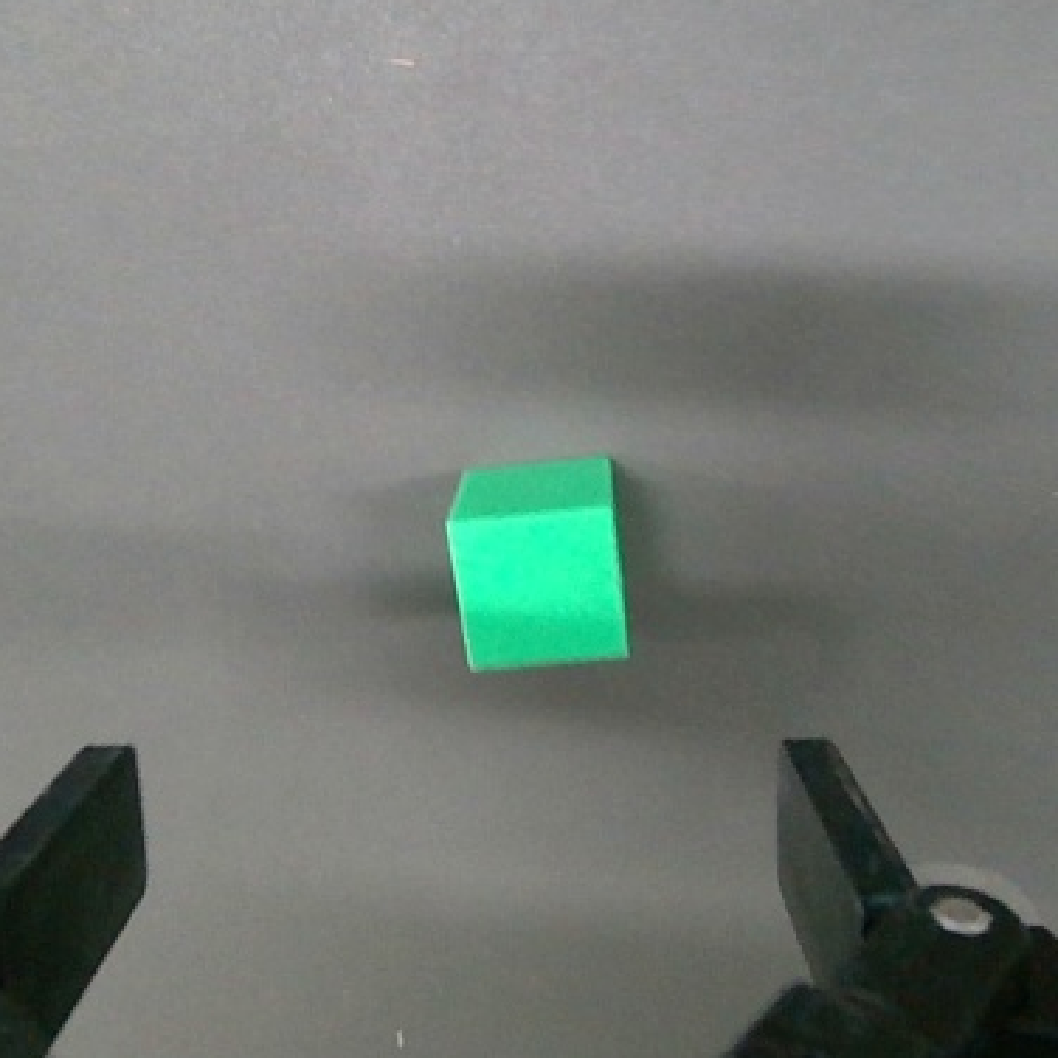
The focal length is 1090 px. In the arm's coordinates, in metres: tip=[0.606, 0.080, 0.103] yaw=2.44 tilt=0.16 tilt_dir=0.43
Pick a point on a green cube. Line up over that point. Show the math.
Green cube: at (533, 530)
Going straight down, the gripper lands at: (504, 622)
Gap right in the image ≈ 0.007 m
Gap up in the image ≈ 0.020 m
Image right, in the arm's axes = (cos(yaw), sin(yaw)) = (cos(2.44), sin(2.44)) = (-0.764, 0.645)
Image up, in the arm's axes = (-sin(yaw), cos(yaw)) = (-0.645, -0.764)
Move = gap right × image right + gap up × image up = 0.007 × (-0.764, 0.645) + 0.020 × (-0.645, -0.764) = (-0.018, -0.011) m
Target = tip + move = (0.606, 0.080) + (-0.018, -0.011) = (0.588, 0.069) m
Length of the move = √((-0.018)² + (-0.011)²) = 0.021 m
Lined up already (within 0.02 m)? 0.021 ≥ 0.02, so no
